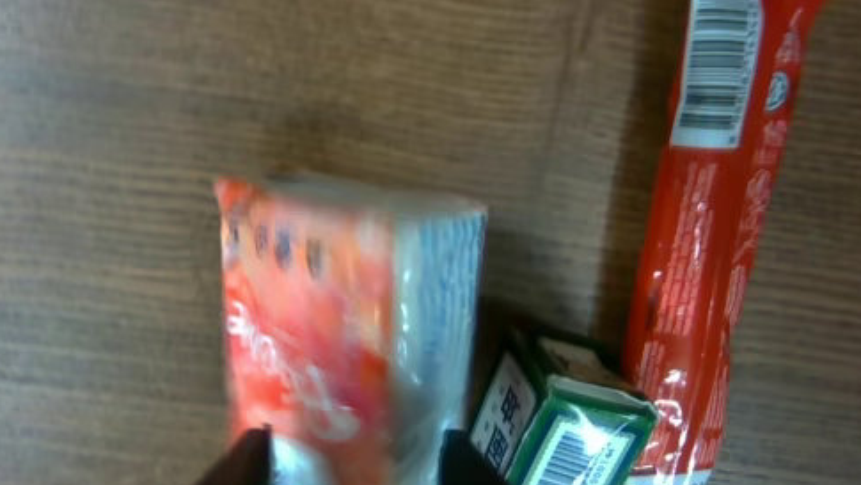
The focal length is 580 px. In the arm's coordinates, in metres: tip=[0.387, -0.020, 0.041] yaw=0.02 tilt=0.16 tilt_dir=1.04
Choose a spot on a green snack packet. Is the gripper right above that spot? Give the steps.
Green snack packet: at (567, 421)
Spot straight below the gripper: (353, 456)
Error right in the image: about 0.045 m
Error up in the image: about -0.007 m (measured parallel to the ground, though from here the point appears above the landing spot)
Image right, in the arm's axes = (cos(yaw), sin(yaw)) = (cos(0.02), sin(0.02)) = (1.000, 0.020)
Image up, in the arm's axes = (-sin(yaw), cos(yaw)) = (-0.020, 1.000)
Move = error right * image right + error up * image up = 0.045 * (1.000, 0.020) + (-0.007) * (-0.020, 1.000) = (0.045, -0.006) m
Goal = tip + move = (0.387, -0.020) + (0.045, -0.006) = (0.432, -0.026) m
Distance to move = sqrt(0.045^2 + (-0.006)^2) = 0.045 m
Lined up (within 0.02 m)? 0.045 >= 0.02, so no
